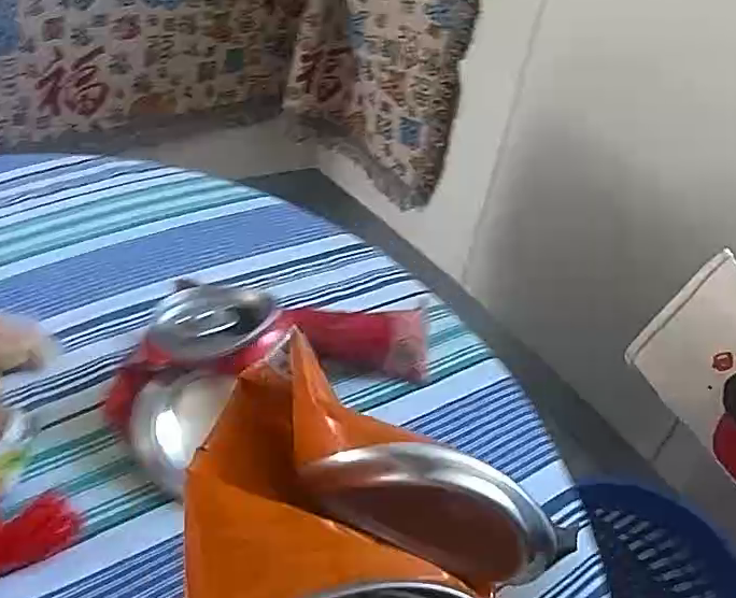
Q1. Kindly provide the distance between the crushed orange can @ (339,565) and the surface at (199,136). (in metres) Round it.
A1. 1.11

Q2. How far away from the viewer does the patterned cloth @ (27,5) sit? (in metres) Round it.
A2. 0.80

Q3. Where in the image can you see a crushed red can?
A3. (198,380)

